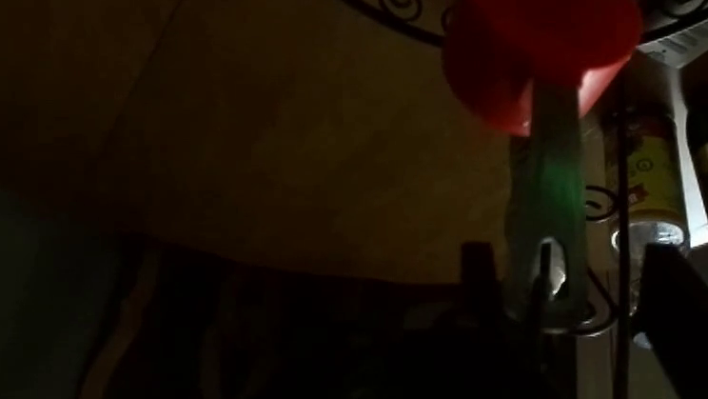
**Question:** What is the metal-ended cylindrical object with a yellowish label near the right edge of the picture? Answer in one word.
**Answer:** Can

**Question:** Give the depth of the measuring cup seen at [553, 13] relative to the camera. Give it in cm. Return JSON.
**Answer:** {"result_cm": 18.5}

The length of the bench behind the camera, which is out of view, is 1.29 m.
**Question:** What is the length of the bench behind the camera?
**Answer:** 1.29 m

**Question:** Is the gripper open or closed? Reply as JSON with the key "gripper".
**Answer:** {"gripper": "open"}

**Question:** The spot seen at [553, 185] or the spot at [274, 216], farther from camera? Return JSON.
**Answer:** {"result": "spot at [274, 216]"}

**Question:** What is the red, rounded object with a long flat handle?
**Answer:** A measuring cup or scoop

